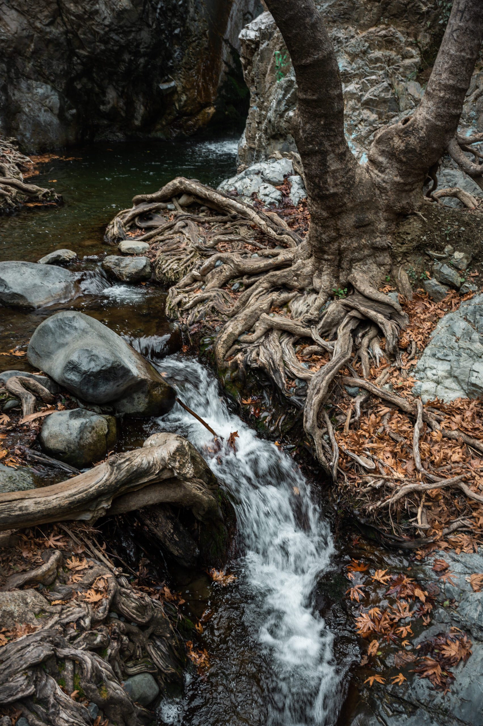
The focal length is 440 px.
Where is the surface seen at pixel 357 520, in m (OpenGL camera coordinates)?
(1.30, -1.75, -4.86)

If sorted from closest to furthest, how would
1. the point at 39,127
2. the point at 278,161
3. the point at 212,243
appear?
the point at 212,243, the point at 278,161, the point at 39,127

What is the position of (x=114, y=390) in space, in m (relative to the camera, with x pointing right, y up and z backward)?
(-1.57, -0.34, -5.40)

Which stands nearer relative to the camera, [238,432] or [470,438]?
[470,438]

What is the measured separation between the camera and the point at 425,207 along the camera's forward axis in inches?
255

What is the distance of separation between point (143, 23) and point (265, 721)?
74.7 feet

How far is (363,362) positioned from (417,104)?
25.5ft

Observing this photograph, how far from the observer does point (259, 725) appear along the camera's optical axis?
3789mm

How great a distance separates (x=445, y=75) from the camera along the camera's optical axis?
5.45m

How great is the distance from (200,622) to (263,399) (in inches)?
111

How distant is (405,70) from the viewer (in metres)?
9.90

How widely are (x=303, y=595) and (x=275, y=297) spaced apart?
4.12 metres

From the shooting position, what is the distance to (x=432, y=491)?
4617 millimetres

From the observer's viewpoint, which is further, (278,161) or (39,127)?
(39,127)

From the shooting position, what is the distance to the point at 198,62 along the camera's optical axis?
803 inches

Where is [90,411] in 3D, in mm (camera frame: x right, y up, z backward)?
(-1797, -576, -5191)

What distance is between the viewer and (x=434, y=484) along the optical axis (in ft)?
15.1

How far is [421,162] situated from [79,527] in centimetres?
611

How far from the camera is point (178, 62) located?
2009 centimetres

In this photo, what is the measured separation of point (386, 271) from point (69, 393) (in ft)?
15.9

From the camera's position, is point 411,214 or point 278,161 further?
point 278,161

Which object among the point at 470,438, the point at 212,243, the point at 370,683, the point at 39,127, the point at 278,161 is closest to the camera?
the point at 370,683

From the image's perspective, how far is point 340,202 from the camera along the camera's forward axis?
19.5 ft
